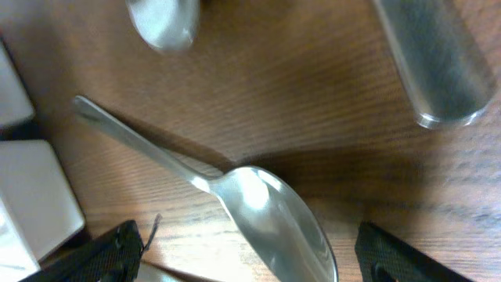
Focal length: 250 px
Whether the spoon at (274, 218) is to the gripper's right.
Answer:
Yes
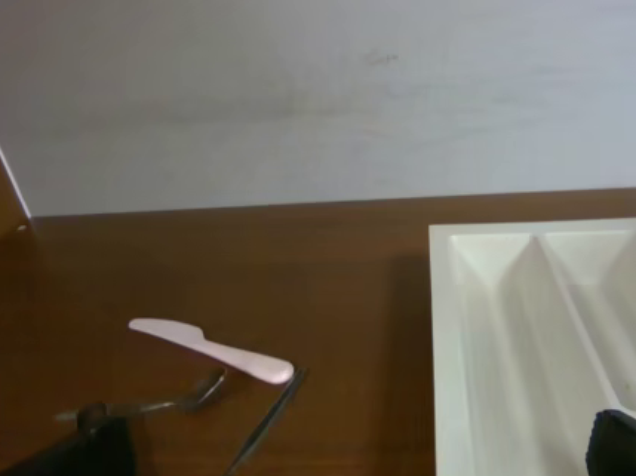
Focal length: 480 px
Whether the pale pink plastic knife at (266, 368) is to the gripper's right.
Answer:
No
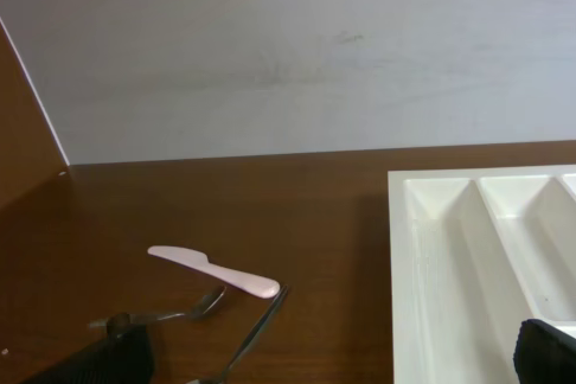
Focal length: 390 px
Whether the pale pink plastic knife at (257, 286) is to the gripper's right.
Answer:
No
